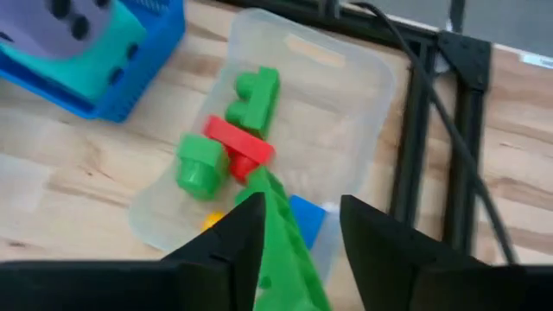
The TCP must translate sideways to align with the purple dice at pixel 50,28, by 6.0 inches left.
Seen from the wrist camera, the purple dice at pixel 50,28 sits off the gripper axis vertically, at 2.7 inches up.
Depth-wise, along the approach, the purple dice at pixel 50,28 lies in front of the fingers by 3.7 inches.
